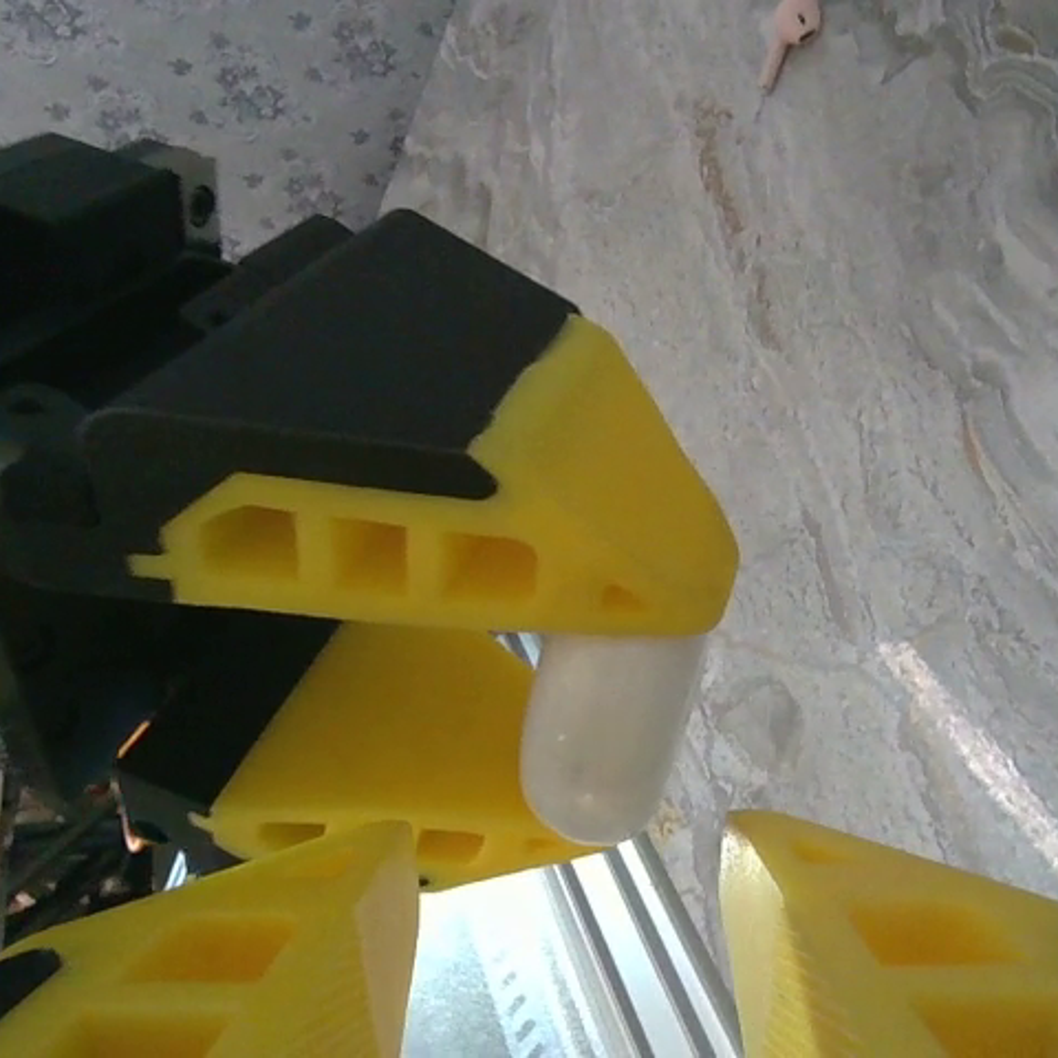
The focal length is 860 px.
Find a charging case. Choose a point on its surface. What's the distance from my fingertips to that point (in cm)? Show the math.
Where the fingertips would meet: at (570, 856), depth: about 9.3 cm
Charging case: at (607, 739), depth: about 10.8 cm
Ahead = object depth - fingertip depth = 10.8 - 9.3 = 1.5 cm
Right of the fingertips: about 0.5 cm
Down from the fingertips: about -0.9 cm
Distance = sqrt(ahead^2 + right^2 + down^2) = sqrt(1.5^2 + 0.5^2 + (-0.9)^2) = 1.8 cm
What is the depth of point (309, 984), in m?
0.06
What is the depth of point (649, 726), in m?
0.11
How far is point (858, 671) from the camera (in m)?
0.26
